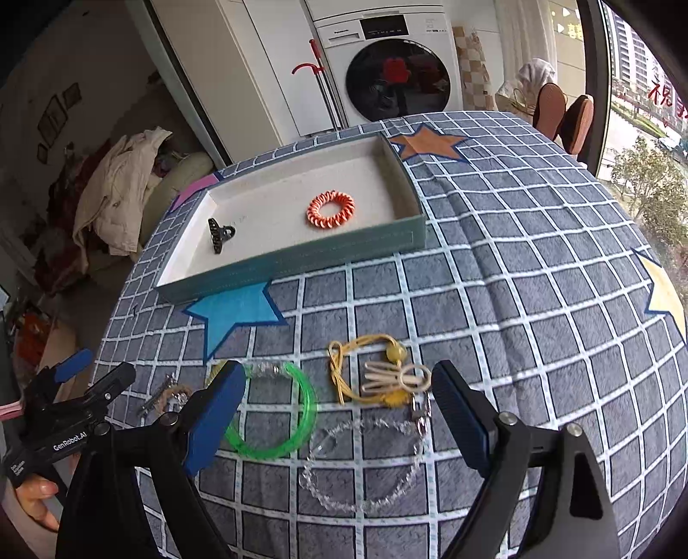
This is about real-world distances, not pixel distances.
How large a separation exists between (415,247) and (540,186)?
0.640ft

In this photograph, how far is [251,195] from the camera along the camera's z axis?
373 millimetres

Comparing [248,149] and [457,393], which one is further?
[248,149]

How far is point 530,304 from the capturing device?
0.16m

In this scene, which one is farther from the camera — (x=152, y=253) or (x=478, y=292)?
(x=152, y=253)

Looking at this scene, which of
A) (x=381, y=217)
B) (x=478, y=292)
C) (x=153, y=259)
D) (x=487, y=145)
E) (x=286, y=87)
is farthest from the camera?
(x=286, y=87)

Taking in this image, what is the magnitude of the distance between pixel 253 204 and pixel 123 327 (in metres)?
0.27

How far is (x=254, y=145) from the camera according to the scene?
0.99m

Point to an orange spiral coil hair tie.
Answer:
[330,210]

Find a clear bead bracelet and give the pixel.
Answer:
(366, 464)

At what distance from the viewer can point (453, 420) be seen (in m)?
0.08

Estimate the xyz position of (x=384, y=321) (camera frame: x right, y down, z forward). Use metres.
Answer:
(0.035, 0.020, 0.191)

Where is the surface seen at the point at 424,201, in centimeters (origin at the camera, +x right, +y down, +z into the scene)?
(9.3, -9.8, 25.8)

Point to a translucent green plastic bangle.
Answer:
(280, 412)

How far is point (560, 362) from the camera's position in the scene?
13.0 cm

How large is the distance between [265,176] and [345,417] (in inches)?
13.94

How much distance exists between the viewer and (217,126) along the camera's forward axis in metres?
0.90

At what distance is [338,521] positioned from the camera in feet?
0.38

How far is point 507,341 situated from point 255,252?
25.4cm

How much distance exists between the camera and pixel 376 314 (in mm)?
197
